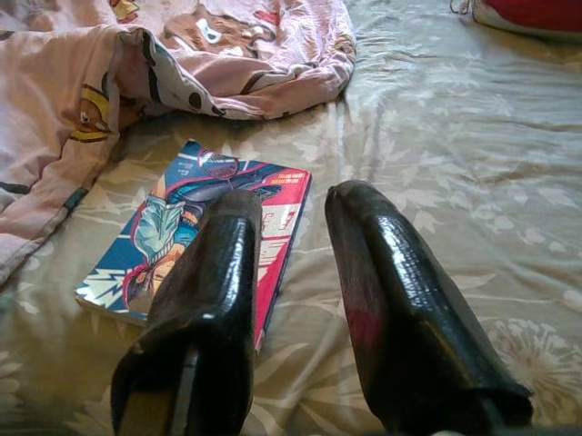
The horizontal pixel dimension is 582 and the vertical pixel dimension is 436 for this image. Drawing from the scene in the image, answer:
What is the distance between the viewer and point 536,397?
274 millimetres

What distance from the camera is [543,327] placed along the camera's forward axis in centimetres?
29.7

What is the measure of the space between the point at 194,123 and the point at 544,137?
0.472 meters

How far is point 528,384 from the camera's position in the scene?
276mm

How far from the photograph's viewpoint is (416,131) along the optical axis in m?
0.493

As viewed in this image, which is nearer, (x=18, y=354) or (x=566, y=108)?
(x=18, y=354)

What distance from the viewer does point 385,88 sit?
22.47 inches

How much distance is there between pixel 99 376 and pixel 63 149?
9.42 inches

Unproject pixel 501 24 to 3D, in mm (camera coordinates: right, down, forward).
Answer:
(445, -389, 752)

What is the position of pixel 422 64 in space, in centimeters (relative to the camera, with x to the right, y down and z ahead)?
(23.9, -25.9, 64.2)

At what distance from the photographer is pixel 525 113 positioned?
0.544 metres

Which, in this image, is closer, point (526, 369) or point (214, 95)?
point (526, 369)

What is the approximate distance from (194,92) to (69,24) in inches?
14.08

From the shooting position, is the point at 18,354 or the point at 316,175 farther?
the point at 316,175

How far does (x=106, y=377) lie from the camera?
10.99 inches

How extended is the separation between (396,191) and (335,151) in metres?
0.092

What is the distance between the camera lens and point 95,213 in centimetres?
35.6

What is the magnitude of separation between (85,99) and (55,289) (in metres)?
0.204

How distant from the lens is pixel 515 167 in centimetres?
44.6

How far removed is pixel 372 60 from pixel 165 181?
44.8 cm

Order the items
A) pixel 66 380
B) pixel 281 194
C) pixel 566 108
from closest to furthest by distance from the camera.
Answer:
pixel 66 380 → pixel 281 194 → pixel 566 108

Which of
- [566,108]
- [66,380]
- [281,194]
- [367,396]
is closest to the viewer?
[367,396]

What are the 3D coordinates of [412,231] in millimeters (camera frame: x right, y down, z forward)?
(25, 4, 72)
